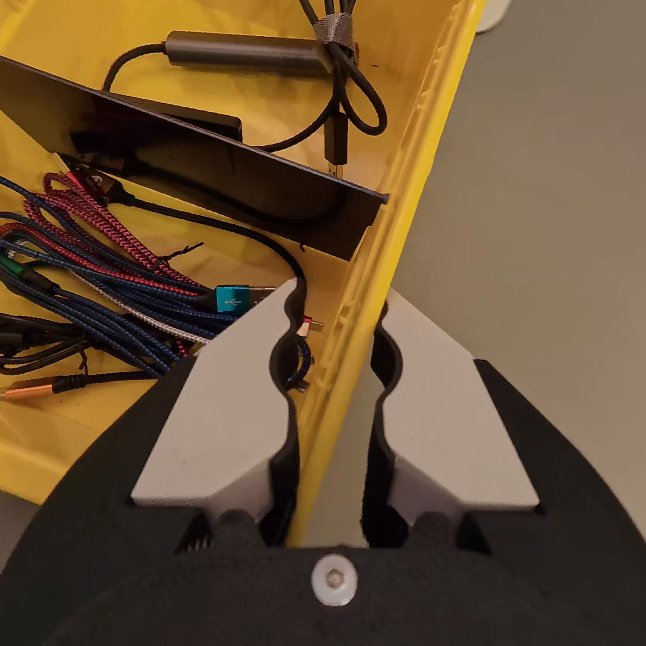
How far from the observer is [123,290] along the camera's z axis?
0.604 ft

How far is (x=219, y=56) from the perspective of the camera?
218 mm

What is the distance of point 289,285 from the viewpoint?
0.124 m

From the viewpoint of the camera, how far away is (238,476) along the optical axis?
67 mm

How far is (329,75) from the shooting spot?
0.225 m

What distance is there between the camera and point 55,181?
8.15 inches

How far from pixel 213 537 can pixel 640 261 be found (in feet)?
0.887

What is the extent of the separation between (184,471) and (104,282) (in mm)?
147

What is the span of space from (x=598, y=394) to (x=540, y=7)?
0.261 m

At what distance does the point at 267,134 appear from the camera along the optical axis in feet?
0.733

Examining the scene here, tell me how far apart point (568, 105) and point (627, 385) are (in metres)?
0.180

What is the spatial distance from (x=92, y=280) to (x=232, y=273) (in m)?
0.065

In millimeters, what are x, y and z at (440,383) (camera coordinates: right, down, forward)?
(27, 14, 86)

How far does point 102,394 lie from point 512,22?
345 millimetres

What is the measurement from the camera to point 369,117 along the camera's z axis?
0.229 metres

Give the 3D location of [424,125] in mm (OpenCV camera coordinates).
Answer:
(35, -68, 129)

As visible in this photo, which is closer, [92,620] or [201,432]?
[92,620]

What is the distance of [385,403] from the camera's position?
8.1cm

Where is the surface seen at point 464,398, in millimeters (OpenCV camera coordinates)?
(31, 16, 82)
